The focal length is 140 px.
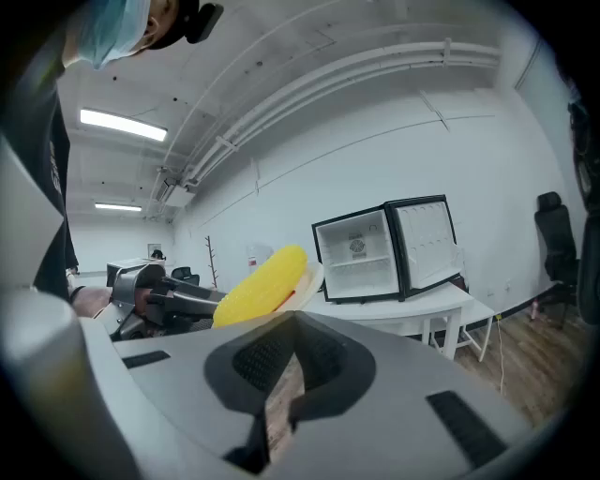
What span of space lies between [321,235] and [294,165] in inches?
48.60

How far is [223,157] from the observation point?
1865mm

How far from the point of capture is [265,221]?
73.42 inches

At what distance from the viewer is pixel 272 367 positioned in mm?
74

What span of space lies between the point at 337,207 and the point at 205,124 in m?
2.152

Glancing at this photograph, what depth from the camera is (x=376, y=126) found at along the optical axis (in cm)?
115.5

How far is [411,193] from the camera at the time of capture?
3.492ft

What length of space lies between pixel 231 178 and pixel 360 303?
8.597ft

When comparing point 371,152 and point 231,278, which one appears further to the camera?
point 231,278

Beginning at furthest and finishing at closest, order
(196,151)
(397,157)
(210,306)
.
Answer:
(196,151) → (397,157) → (210,306)

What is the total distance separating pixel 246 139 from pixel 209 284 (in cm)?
271.3

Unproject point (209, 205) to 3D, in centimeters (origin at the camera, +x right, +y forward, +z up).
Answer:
(-183.3, 261.6, 73.1)

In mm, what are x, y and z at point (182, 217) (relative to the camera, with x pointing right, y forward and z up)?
(-3360, 3421, 698)

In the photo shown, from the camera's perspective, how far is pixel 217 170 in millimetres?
2469

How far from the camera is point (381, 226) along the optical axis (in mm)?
806

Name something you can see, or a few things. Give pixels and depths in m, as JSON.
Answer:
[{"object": "fridge door", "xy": [427, 238], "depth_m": 0.547}]

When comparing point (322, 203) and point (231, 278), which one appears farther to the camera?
point (231, 278)

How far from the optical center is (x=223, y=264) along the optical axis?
2.345 metres
